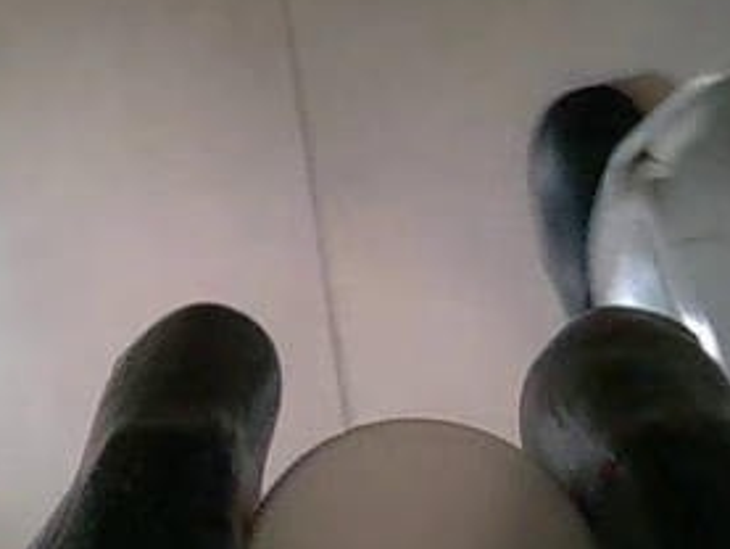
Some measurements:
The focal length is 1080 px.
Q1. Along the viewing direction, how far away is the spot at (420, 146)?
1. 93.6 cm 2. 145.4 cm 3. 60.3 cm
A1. 3. 60.3 cm

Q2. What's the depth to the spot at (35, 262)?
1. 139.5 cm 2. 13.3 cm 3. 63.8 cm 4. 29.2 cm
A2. 3. 63.8 cm

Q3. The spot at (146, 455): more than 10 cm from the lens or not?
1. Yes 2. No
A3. 2. No

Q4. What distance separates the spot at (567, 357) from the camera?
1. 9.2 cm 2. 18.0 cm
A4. 1. 9.2 cm

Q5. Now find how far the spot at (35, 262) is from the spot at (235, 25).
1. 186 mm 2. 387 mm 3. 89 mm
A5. 1. 186 mm

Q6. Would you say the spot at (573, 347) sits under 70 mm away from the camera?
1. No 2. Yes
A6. 1. No

